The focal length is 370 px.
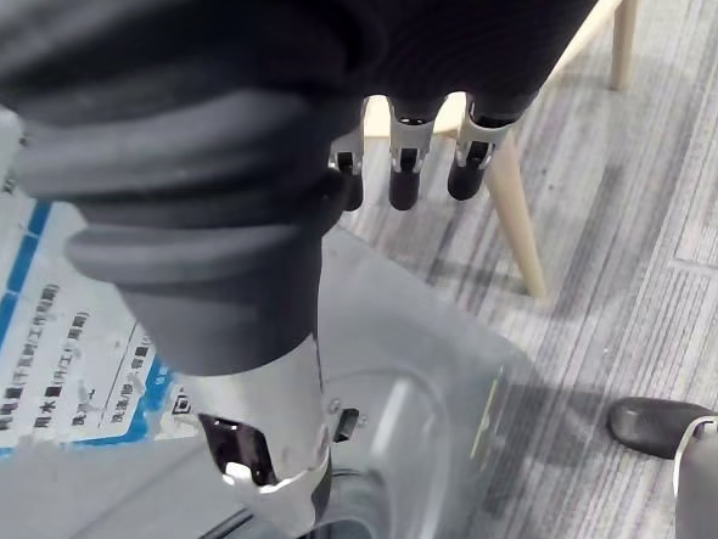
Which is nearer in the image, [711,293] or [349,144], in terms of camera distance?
[349,144]

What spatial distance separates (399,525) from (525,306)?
38.2 cm

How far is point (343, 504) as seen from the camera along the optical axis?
0.654 feet

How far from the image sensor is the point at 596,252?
0.533 m

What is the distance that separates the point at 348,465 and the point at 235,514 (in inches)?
3.00

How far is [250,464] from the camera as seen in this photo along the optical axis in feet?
0.218

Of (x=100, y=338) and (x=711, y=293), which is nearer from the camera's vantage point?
(x=100, y=338)

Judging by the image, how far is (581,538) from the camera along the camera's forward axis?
0.456 metres

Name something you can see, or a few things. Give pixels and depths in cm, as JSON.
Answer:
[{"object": "chair leg", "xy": [516, 219], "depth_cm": 33.2}]

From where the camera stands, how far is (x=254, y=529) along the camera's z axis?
0.140 meters

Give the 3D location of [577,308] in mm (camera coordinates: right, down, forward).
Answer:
(313, 56, 526)

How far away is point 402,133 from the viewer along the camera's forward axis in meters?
0.142

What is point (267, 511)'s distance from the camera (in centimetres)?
7.2

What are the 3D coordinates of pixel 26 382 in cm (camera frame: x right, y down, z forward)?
(-5.8, 2.0, 6.2)

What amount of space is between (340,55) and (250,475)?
0.072 metres

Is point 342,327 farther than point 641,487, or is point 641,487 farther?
point 641,487

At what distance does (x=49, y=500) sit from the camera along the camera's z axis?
69 mm

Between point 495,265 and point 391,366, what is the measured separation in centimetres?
45.1
